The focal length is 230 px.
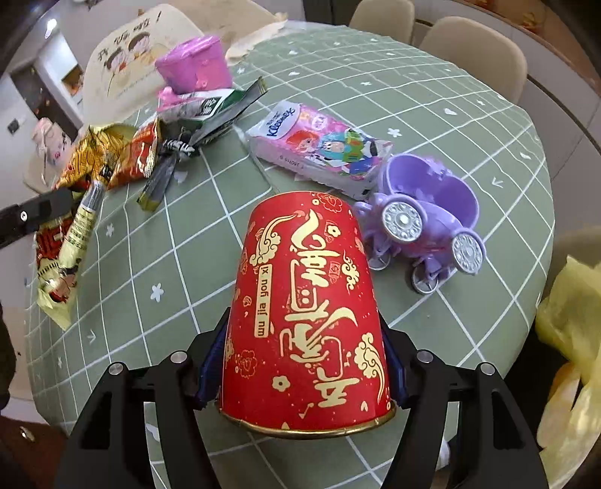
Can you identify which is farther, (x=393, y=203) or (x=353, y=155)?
(x=353, y=155)

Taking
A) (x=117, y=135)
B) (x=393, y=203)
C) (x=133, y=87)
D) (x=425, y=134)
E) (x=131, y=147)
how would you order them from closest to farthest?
(x=393, y=203) < (x=117, y=135) < (x=425, y=134) < (x=131, y=147) < (x=133, y=87)

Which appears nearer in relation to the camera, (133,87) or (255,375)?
(255,375)

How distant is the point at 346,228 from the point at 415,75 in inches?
12.50

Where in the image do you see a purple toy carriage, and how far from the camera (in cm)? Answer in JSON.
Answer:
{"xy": [425, 214], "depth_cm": 8.9}

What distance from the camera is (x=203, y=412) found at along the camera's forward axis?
109mm

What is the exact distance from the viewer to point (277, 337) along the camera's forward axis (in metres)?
0.065

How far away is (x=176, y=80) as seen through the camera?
0.201 meters

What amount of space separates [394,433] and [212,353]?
0.347 ft

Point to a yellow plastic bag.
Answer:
(571, 339)

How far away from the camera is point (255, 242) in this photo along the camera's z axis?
0.289 ft

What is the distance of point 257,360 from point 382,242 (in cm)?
8.7

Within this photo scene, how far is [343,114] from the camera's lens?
0.197 meters

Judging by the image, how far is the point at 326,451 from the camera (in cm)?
9.3

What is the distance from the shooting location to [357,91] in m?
0.216

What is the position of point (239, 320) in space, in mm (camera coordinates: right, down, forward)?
(-21, 23, 75)

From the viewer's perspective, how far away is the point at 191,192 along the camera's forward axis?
18.0 cm

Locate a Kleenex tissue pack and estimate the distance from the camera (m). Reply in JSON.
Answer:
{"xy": [319, 147], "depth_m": 0.169}

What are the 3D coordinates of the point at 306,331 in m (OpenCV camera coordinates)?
(0.002, 0.023, 0.065)

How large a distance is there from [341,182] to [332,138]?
49 mm
